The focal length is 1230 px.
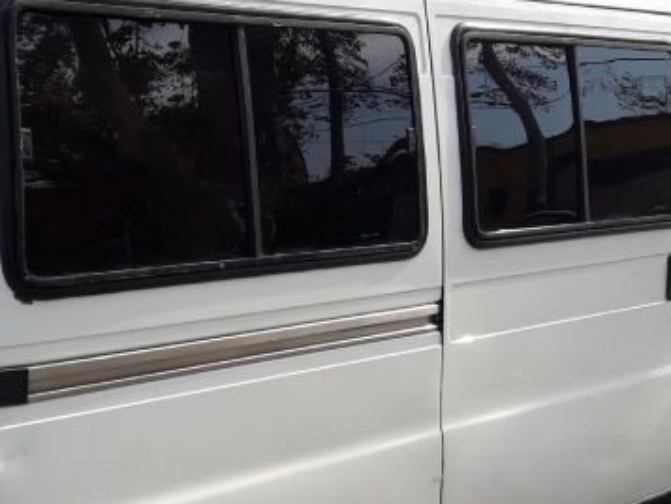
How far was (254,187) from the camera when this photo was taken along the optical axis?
3.23 metres

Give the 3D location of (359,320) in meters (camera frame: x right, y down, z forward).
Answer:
(0.07, 0.19, 3.46)

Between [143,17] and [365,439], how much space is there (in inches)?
52.0

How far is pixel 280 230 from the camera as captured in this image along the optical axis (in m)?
3.28

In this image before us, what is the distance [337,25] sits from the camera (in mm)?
3453

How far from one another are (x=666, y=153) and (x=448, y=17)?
1.33 metres

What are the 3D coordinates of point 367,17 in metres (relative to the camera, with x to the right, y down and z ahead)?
(0.09, -0.66, 3.53)

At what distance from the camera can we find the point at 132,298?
2.89 meters

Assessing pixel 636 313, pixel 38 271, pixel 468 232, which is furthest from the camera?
pixel 636 313

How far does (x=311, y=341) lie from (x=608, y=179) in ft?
5.18

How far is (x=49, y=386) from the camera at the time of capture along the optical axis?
2714 mm

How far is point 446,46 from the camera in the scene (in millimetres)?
3791

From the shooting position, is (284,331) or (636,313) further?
(636,313)

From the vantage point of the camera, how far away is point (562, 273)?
13.7 ft

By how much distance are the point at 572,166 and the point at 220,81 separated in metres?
1.55

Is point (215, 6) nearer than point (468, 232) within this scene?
Yes

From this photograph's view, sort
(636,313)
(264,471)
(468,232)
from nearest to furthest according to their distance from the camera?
(264,471) → (468,232) → (636,313)

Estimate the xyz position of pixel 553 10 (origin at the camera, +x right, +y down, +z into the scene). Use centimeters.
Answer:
(73, -81, 424)

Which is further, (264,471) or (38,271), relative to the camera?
(264,471)

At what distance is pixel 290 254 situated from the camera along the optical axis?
328 centimetres

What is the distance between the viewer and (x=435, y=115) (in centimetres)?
373

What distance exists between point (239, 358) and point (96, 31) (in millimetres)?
879

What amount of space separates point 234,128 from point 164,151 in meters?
0.24
